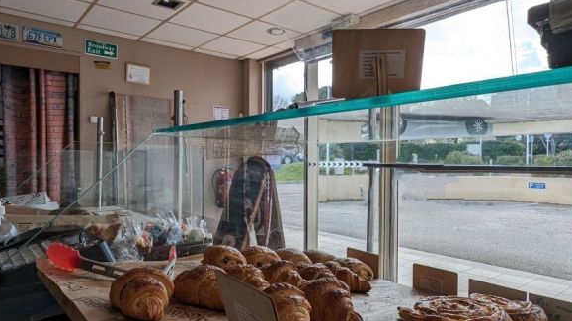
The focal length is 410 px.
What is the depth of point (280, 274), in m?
1.052
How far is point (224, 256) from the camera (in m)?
1.173
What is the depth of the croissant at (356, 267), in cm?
115.6
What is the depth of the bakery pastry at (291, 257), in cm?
125.4
